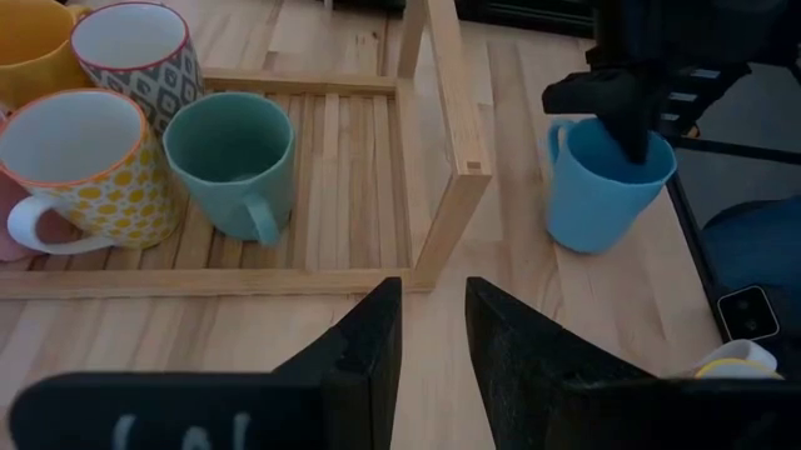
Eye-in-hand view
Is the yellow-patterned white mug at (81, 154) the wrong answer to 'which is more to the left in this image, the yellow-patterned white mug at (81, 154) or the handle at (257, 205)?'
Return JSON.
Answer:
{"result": "no"}
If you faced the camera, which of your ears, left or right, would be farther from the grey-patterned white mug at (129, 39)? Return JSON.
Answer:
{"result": "left"}
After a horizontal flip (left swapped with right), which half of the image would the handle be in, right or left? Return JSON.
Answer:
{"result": "right"}
